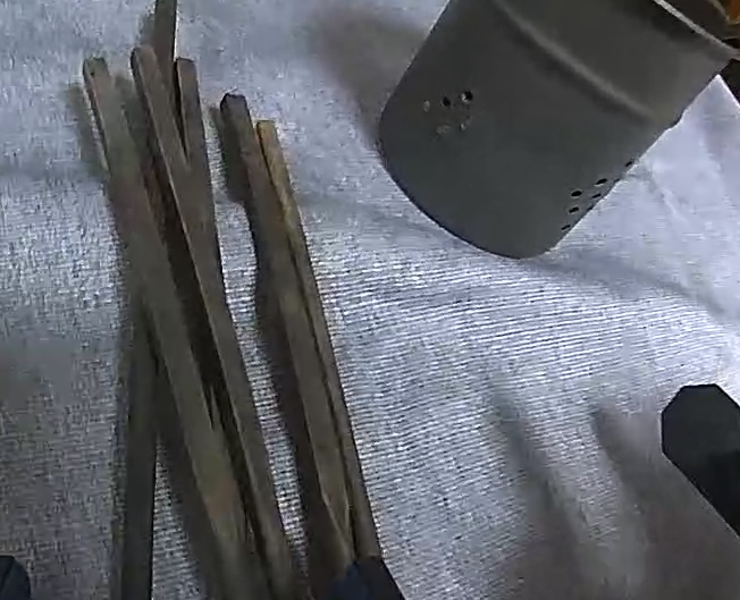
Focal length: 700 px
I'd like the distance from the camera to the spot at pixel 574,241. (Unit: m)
0.251 m
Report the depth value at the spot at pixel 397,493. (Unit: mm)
158 mm
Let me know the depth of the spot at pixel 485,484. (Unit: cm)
17.2 cm
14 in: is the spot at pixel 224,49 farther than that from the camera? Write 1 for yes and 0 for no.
0
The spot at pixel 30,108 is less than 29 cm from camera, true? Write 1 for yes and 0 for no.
1
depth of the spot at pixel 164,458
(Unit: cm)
13.6 cm
